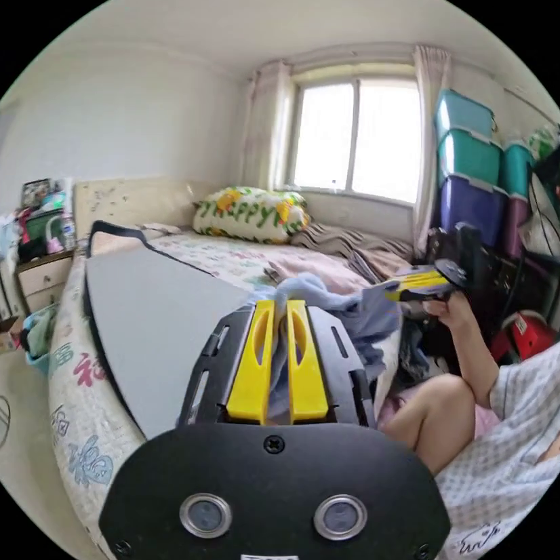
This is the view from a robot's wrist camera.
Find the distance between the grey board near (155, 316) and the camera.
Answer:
~14.5 inches
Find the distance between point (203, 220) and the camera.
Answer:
~63.3 inches
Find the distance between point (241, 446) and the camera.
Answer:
~1.6 inches
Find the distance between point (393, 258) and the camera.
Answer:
~34.3 inches
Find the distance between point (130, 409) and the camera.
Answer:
~6.3 inches
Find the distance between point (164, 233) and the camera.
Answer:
~57.0 inches
